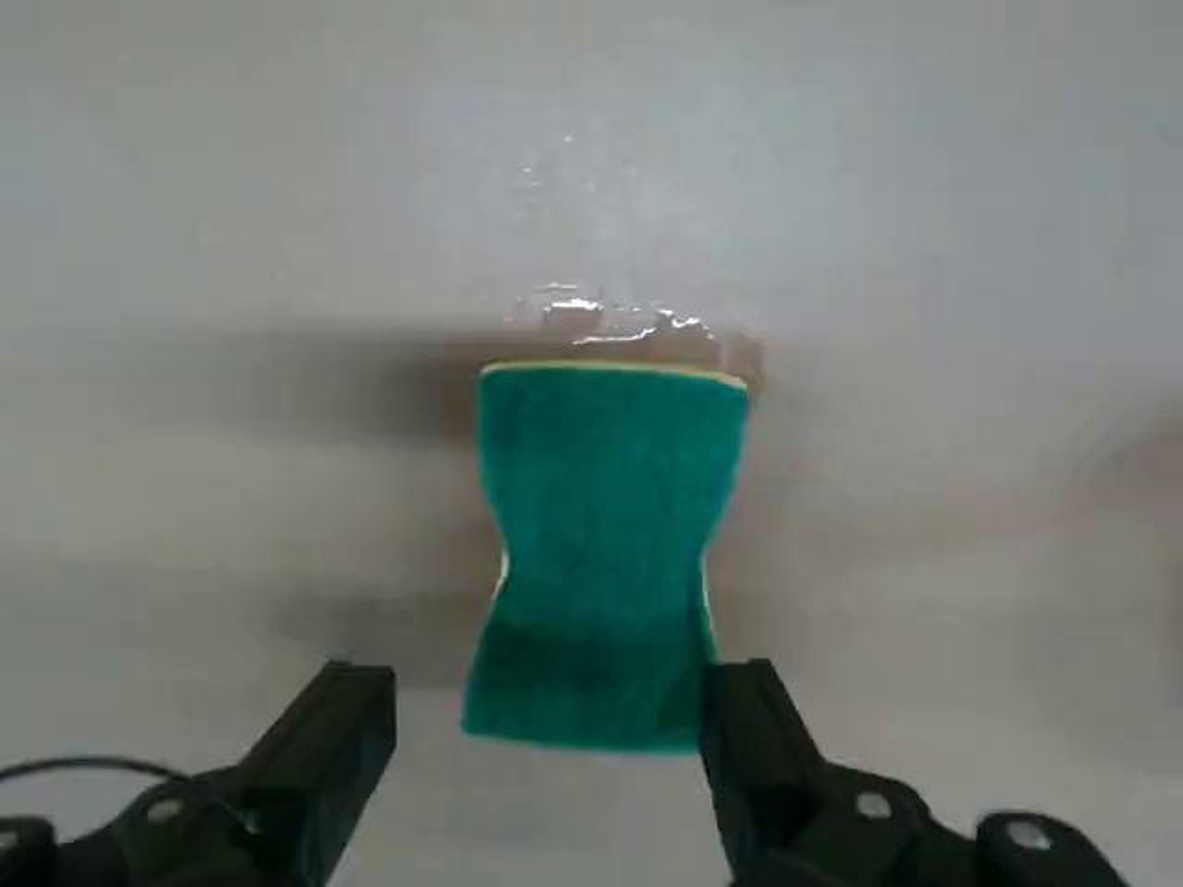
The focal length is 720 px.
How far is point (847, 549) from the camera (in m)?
0.219
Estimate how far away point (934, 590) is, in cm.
22.3
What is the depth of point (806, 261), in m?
0.199
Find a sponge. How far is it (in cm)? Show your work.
Position in the image: (610, 461)
Edges: (596, 748), (615, 364)
Apparent size = √((615 - 596)² + (748 - 364)²) = 384 px
Actual size ≈ 9.9 cm
Distance from the camera = focal length × actual size / apparent size = 720 × 9.9 / 384 = 18.6 cm
